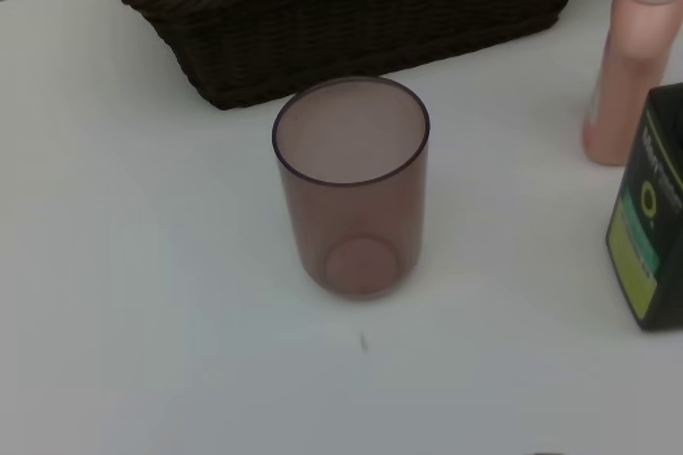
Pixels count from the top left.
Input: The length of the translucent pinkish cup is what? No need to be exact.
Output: 11cm, roughly.
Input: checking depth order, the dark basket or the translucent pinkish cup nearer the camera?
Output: The translucent pinkish cup is in front.
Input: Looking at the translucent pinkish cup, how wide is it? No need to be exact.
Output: Roughly 6cm.
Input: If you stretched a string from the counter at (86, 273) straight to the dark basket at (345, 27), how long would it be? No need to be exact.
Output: My estimate is 20cm.
